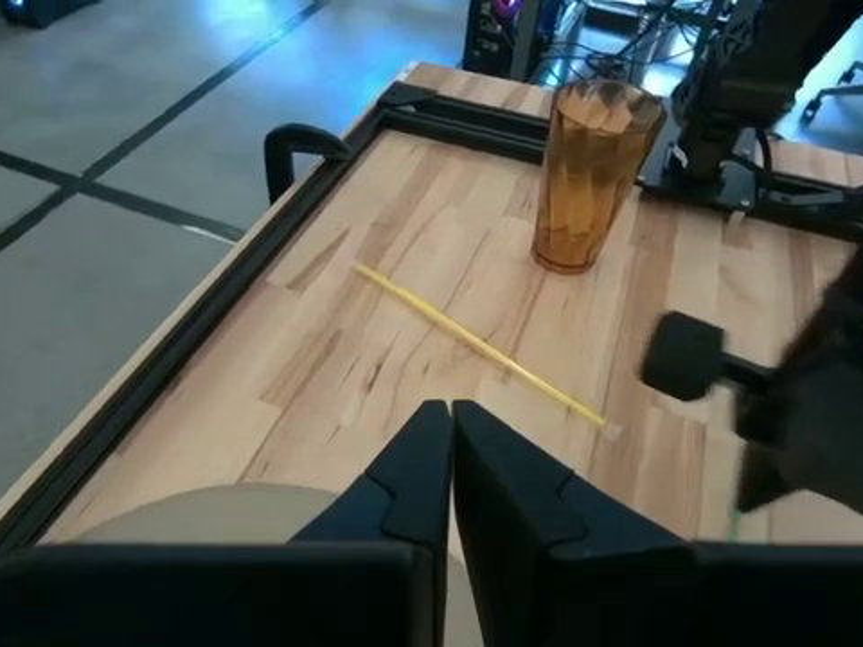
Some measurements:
Judging from the image, the cup is about 0.170 m long.
Of the yellow stick and the cup, the one in front from the camera's view is the cup.
Measured in 3D, the distance from the yellow stick at (365, 270) to the cup at (608, 117) is 0.245 m.
The breadth of the cup is about 0.075 m.
